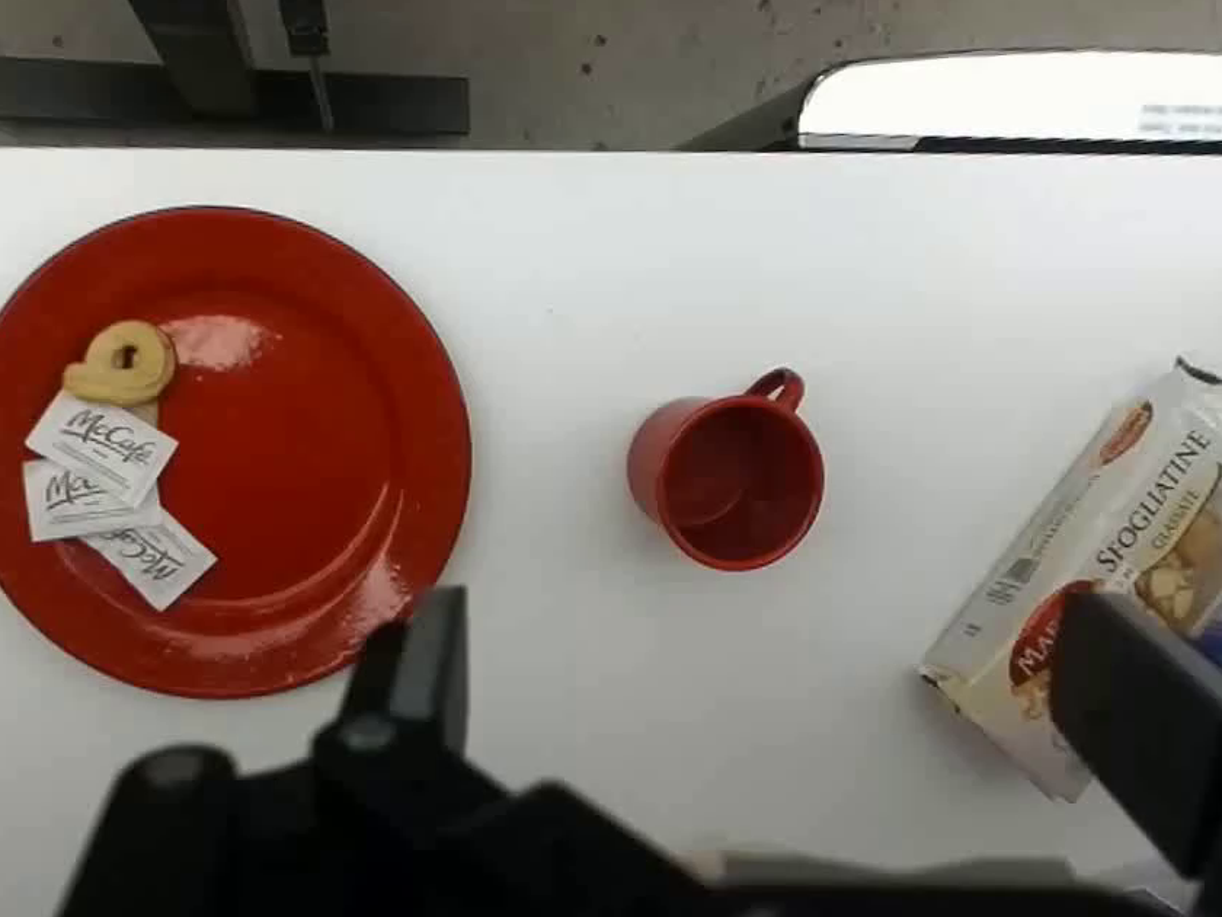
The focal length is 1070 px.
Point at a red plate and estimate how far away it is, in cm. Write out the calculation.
Location: (306, 440)
Opposite edges: (28, 619), (391, 279)
Apparent size = √((391 − 28)² + (619 − 279)²) = 497 px
Actual size ≈ 25.9 cm
Distance from the camera = focal length × actual size / apparent size = 1070 × 25.9 / 497 = 55.8 cm
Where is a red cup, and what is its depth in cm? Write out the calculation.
Location: (728, 482)
Opposite edges: (642, 507), (821, 452)
Apparent size = √((821 − 642)² + (507 − 452)²) = 187 px
Actual size ≈ 10.1 cm
Distance from the camera = focal length × actual size / apparent size = 1070 × 10.1 / 187 = 57.8 cm
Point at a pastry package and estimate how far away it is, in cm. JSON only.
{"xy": [1122, 571], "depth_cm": 60.6}
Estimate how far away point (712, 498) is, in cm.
62.2
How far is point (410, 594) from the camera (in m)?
0.59
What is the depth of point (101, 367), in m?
0.54
